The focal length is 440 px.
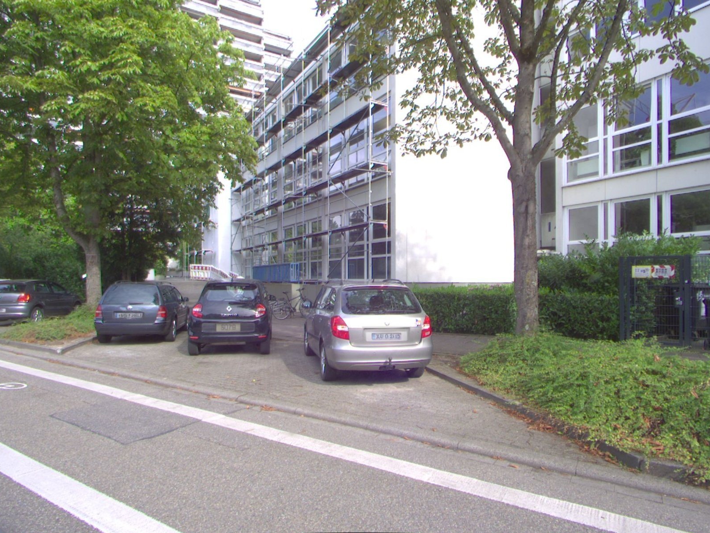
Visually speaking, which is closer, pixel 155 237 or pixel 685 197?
pixel 685 197

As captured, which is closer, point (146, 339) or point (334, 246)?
point (146, 339)

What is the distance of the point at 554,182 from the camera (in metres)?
21.2

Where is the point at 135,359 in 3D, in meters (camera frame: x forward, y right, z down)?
(8.21, -4.15, 1.70)

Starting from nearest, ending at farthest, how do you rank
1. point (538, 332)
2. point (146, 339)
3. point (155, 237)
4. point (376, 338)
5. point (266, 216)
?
point (376, 338)
point (538, 332)
point (146, 339)
point (155, 237)
point (266, 216)

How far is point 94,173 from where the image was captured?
14.2 m

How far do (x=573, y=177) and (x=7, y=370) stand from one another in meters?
18.7

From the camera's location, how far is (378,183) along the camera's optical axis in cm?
1636

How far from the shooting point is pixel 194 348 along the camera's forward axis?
28.6 ft

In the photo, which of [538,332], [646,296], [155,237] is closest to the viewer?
[538,332]

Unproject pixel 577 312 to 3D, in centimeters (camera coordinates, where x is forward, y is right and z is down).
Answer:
(1004, 513, 103)

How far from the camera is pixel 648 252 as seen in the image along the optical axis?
11.0 meters

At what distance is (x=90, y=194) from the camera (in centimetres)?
1433

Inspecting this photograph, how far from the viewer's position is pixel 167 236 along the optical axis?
20.2m

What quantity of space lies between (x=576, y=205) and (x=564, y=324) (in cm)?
837

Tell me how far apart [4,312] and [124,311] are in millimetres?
6697

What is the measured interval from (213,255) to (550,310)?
26.3 metres

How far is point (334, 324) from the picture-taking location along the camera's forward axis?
6192 millimetres

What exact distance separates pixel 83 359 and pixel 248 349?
10.4ft

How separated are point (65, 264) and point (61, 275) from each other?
0.74m

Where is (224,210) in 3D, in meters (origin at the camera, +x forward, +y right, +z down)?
(30.51, -9.10, -3.74)

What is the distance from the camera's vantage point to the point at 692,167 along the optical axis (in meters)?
13.7

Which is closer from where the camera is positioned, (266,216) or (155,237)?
(155,237)
